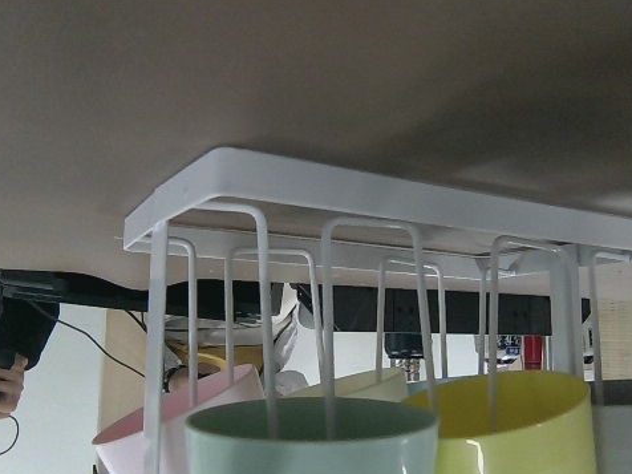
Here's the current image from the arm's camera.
**Camera-to-spot at (437, 270) range?**
0.350 m.

**Between the spot at (586, 52) and the spot at (198, 162), which is nearer the lens?**
The spot at (586, 52).

**Depth of the spot at (475, 469) from the viewer?**
0.192 m.

**How far is it from the spot at (198, 162) over to the spot at (475, 469)?**
0.130 m.

**What depth does the camera see the spot at (31, 282) at?**
0.530 m.

